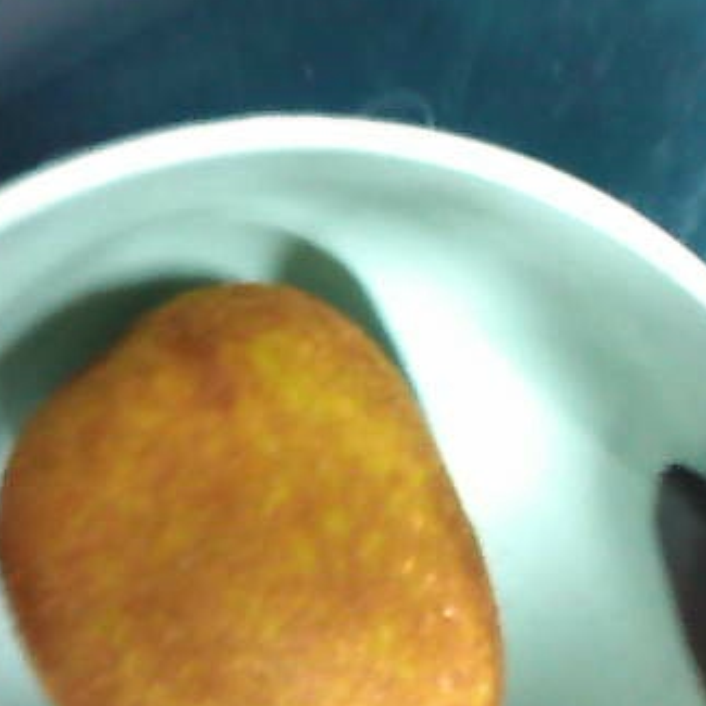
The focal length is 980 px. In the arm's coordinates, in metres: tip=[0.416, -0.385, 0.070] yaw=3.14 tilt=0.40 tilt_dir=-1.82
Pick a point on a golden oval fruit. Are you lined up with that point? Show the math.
Golden oval fruit: at (253, 533)
Spot straight below the gripper: (339, 499)
Error right in the picture ~ -0.011 m
Error up in the picture ~ -0.001 m
Picture right, in the arm's axes = (cos(yaw), sin(yaw)) = (cos(3.14), sin(3.14)) = (-1.000, 0.002)
Picture up, in the arm's axes = (-sin(yaw), cos(yaw)) = (-0.002, -1.000)
Move = error right * picture right + error up * picture up = -0.011 * (-1.000, 0.002) + (-0.001) * (-0.002, -1.000) = (0.011, 0.001) m
Goal = tip + move = (0.416, -0.385) + (0.011, 0.001) = (0.427, -0.384) m
Distance to move = sqrt(0.011**2 + 0.001**2) = 0.011 m
Lined up (within 0.02 m)? 0.011 < 0.02, so yes
